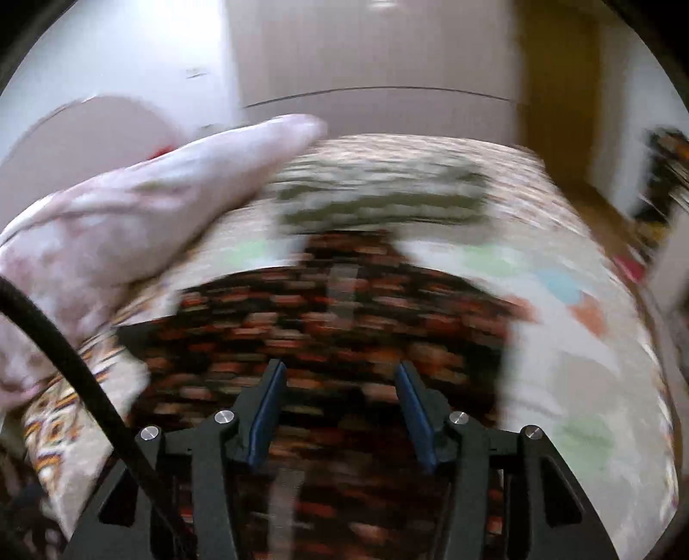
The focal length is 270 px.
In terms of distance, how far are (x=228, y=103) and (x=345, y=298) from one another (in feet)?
7.283

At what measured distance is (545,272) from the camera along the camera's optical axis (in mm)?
349

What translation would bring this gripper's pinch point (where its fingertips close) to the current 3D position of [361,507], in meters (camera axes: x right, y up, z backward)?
(0.016, -0.127, -0.027)

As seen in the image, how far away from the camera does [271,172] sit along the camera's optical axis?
721 millimetres

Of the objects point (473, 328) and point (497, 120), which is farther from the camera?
point (497, 120)

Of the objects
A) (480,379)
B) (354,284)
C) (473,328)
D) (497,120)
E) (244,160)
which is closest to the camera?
(480,379)

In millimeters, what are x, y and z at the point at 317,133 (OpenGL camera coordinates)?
(-100, 716, -999)

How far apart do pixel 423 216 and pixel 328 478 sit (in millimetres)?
427

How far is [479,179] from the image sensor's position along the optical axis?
392 mm

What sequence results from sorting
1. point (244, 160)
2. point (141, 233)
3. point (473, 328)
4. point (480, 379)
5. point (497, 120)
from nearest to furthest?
1. point (480, 379)
2. point (473, 328)
3. point (141, 233)
4. point (244, 160)
5. point (497, 120)

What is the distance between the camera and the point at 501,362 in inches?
9.91

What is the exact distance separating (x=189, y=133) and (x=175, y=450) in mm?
1947

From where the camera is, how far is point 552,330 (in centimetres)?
27.2

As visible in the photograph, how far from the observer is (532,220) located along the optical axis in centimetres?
47.3

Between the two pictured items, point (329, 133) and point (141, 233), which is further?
point (329, 133)

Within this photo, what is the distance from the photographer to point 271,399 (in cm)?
9.5

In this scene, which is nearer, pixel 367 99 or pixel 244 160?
pixel 244 160

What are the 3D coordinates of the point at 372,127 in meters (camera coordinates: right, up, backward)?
(0.246, 1.269, -1.685)

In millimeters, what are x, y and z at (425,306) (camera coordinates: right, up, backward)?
(103, -11, -306)

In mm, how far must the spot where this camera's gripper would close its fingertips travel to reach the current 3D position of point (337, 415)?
112

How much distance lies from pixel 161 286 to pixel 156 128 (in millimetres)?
1323

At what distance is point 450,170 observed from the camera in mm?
404

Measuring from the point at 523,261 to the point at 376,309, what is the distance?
292mm

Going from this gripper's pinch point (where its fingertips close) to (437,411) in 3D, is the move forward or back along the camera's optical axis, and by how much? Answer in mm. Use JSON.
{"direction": "back", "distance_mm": 48}

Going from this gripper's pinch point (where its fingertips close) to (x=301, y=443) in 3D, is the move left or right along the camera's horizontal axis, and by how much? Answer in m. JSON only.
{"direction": "left", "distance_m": 0.034}

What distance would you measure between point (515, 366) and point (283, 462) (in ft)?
0.873

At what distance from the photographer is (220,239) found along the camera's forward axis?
20.42 inches
